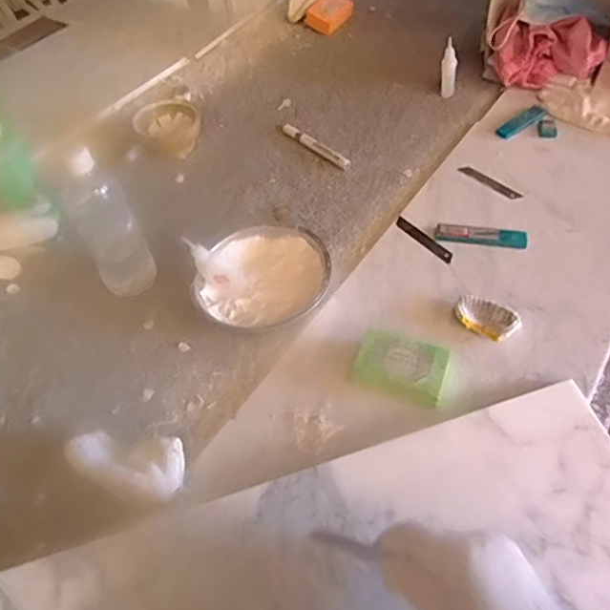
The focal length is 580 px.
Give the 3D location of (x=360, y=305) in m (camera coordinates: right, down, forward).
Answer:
(0.066, 0.000, 0.685)

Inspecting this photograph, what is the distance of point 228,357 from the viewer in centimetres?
66.0

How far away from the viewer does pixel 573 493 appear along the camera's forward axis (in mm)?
529

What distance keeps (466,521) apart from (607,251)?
15.80 inches

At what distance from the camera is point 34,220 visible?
0.763 meters

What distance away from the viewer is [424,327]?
664 millimetres

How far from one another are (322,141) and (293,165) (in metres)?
0.072

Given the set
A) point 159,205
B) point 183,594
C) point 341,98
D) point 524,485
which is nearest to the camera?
point 183,594

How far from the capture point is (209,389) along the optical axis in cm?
63.9

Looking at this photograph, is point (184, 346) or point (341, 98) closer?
point (184, 346)

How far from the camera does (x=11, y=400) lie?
0.650 m

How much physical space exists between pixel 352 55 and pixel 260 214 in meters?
0.441

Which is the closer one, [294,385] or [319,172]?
[294,385]

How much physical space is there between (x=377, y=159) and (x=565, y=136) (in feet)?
0.931

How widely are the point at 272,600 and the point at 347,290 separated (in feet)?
1.123

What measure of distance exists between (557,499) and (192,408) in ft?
1.213

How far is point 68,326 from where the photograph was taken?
710 millimetres

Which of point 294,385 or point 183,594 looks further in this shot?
point 294,385

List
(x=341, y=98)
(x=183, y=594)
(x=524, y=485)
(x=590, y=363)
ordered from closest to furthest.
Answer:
(x=183, y=594) → (x=524, y=485) → (x=590, y=363) → (x=341, y=98)

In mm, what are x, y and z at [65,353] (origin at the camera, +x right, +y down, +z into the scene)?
(-275, 54, 686)

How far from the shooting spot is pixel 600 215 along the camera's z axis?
2.437 ft

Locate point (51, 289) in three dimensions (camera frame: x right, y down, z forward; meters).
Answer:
(-0.317, -0.021, 0.744)

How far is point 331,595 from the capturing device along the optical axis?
0.479 m
